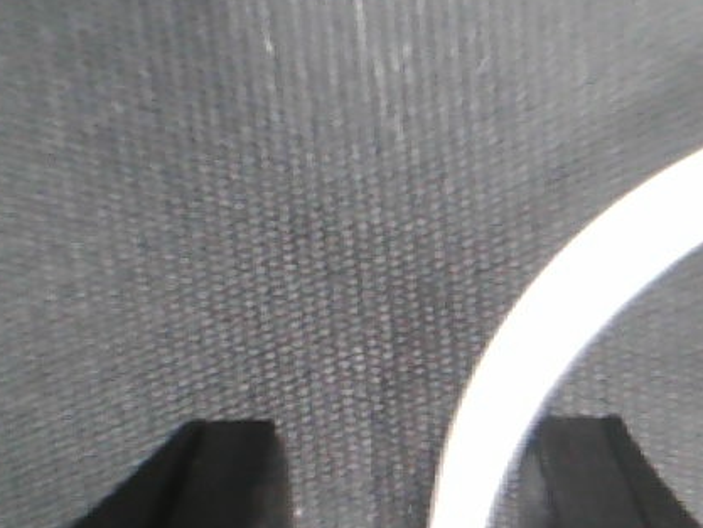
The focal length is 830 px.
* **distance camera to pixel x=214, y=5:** 4.9 inches
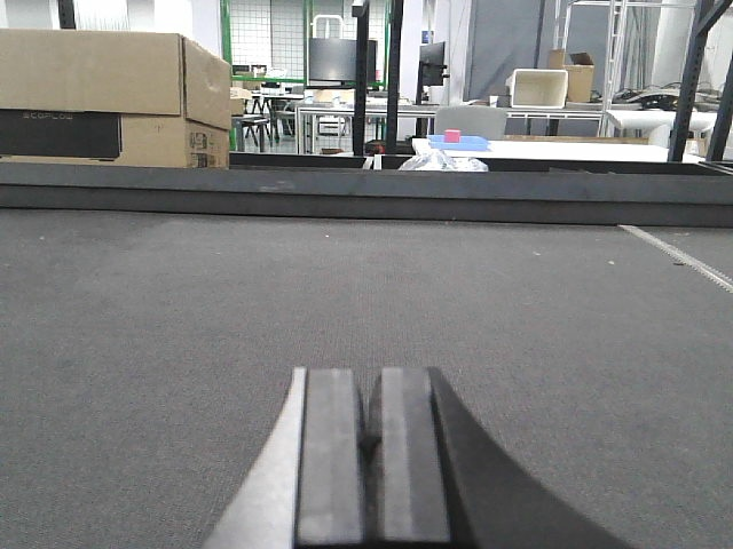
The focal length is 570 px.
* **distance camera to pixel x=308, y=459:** 3.5 inches
